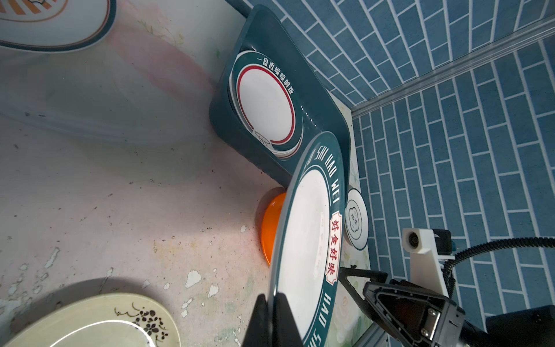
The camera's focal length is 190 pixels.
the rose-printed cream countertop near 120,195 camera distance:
21.4 centimeters
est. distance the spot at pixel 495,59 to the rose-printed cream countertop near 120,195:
93.2 centimeters
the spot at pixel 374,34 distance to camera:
49.0 centimeters
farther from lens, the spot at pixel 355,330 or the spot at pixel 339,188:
The spot at pixel 355,330
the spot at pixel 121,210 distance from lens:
21.4 centimeters
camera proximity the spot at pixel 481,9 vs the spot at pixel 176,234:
The spot at pixel 176,234
